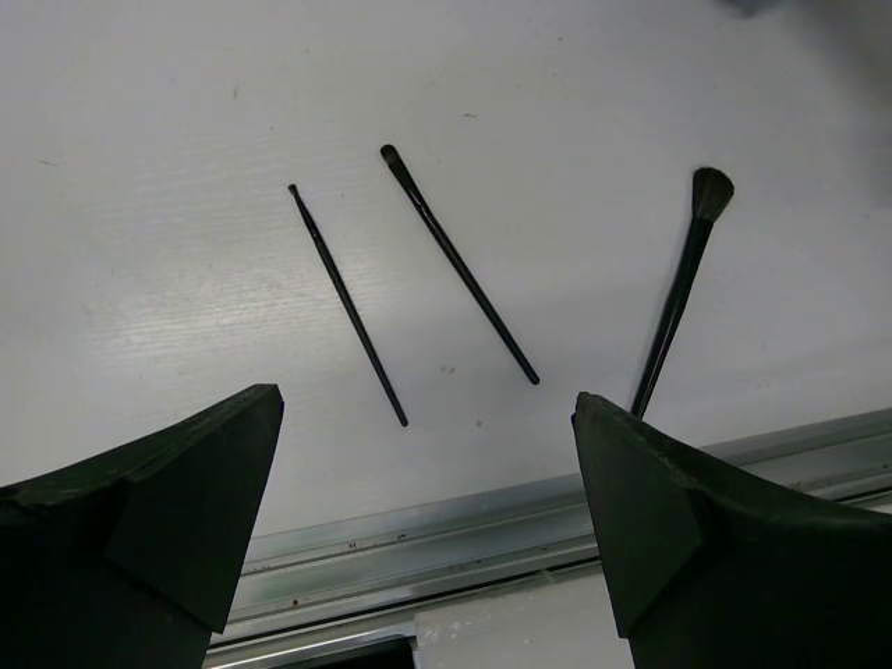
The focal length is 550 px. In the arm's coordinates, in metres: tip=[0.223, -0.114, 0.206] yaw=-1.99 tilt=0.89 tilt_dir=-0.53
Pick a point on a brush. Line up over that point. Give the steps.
Brush: pixel (714, 188)
Spot straight below the gripper: (397, 365)
Error right in the picture ≈ 0.205 m
Error up in the picture ≈ 0.115 m
Picture right, in the arm's axes = (cos(yaw), sin(yaw)) = (cos(-1.99), sin(-1.99)) = (-0.407, -0.913)
Picture up, in the arm's axes = (-sin(yaw), cos(yaw)) = (0.913, -0.407)
Move = error right · picture right + error up · picture up = 0.205 · (-0.407, -0.913) + 0.115 · (0.913, -0.407) = (0.022, -0.234) m
Goal = tip + move = (0.223, -0.114) + (0.022, -0.234) = (0.245, -0.348) m
Length of the move = √(0.022² + (-0.234)²) = 0.235 m
Already lined up (within 0.02 m)? 0.235 ≥ 0.02, so no
